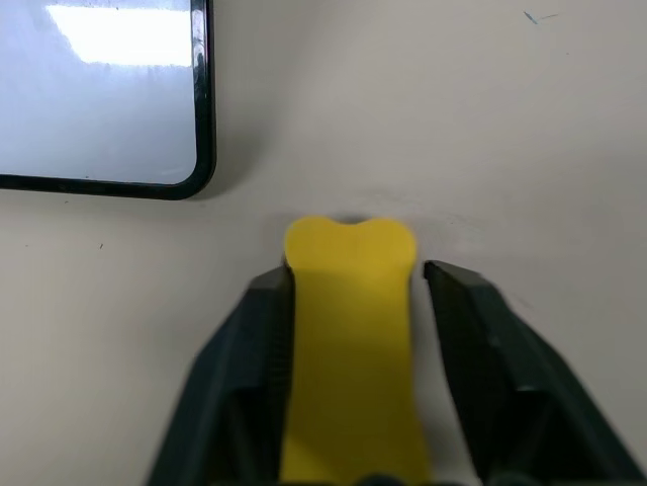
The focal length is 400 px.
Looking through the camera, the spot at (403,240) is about 10 centimeters away.
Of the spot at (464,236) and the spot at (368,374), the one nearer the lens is the spot at (368,374).
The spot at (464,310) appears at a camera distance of 8 centimeters.
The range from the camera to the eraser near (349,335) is 9 centimeters.
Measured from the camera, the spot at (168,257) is 11 centimeters away.
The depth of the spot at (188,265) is 11 centimeters.
